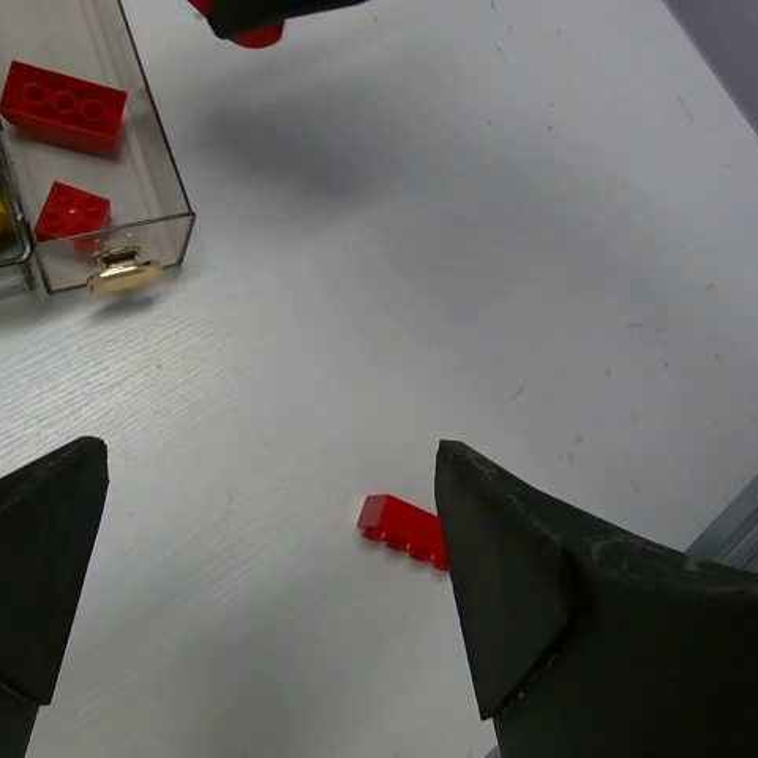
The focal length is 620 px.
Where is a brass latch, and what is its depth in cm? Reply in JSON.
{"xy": [120, 280], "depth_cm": 32.1}
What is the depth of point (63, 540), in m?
0.123
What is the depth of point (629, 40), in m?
0.508
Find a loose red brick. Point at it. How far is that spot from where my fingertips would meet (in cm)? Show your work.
Where the fingertips would meet: pixel (267, 454), depth: about 14.9 cm
Loose red brick: pixel (400, 529), depth: about 33.9 cm
Ahead = object depth - fingertip depth = 33.9 - 14.9 = 19.0 cm
Right of the fingertips: about 6.6 cm
Down from the fingertips: about 6.2 cm
Total distance = sqrt(ahead^2 + right^2 + down^2) = sqrt(19.0^2 + 6.6^2 + 6.2^2) = 21.0 cm
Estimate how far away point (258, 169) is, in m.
0.395
